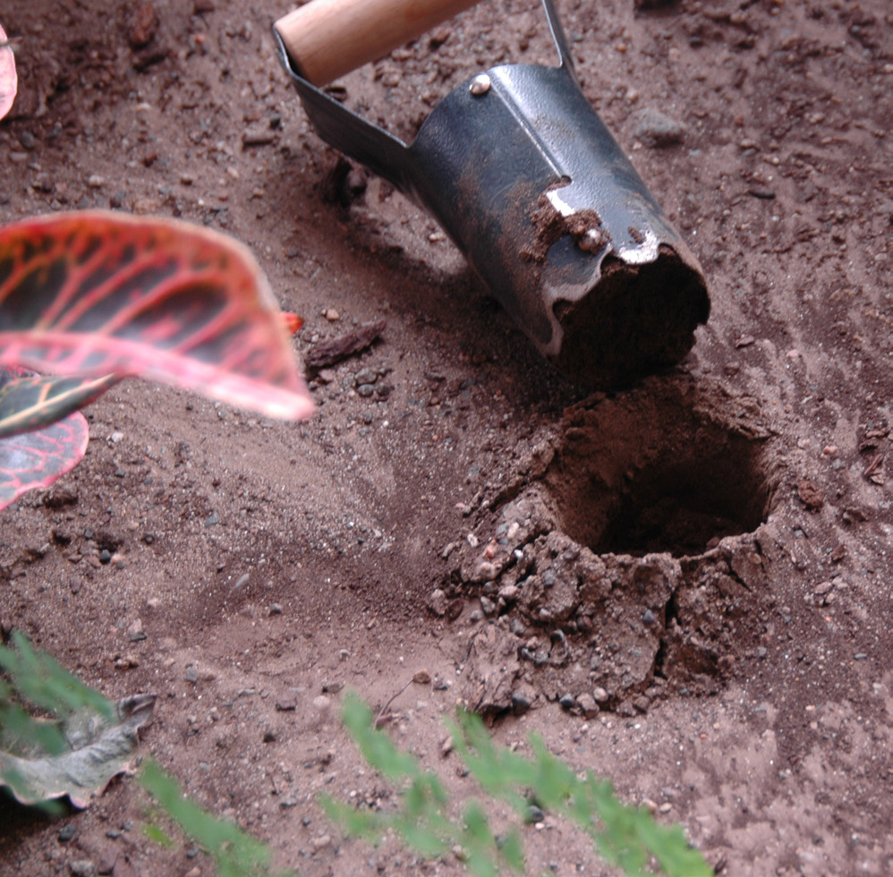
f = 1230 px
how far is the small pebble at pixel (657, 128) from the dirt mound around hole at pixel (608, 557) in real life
179 mm.
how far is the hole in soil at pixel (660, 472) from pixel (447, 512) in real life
69 mm.
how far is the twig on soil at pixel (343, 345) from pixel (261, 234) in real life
59 mm.
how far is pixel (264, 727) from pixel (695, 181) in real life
240 mm.
